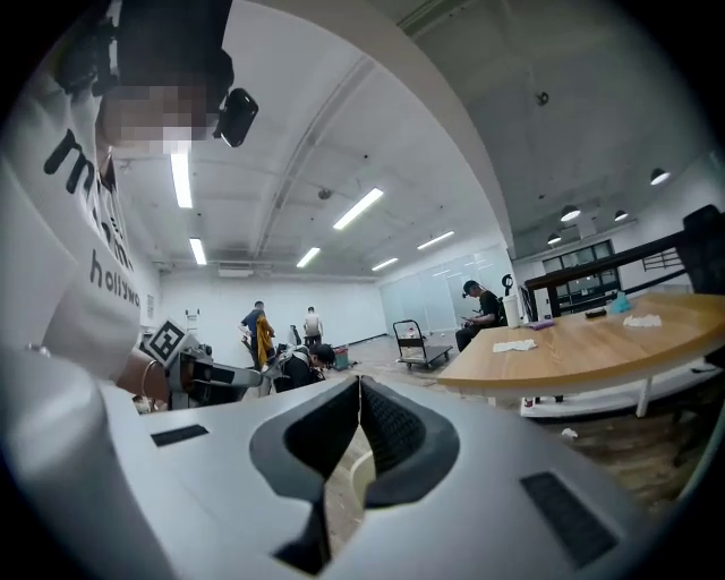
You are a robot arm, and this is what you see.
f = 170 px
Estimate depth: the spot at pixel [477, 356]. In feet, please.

About 2.0 feet

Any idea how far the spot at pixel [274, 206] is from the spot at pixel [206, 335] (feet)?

About 13.0 feet

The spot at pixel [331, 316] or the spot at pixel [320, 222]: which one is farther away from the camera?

The spot at pixel [331, 316]

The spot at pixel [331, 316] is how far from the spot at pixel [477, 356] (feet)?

About 18.3 feet

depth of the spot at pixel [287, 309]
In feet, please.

About 17.2 feet

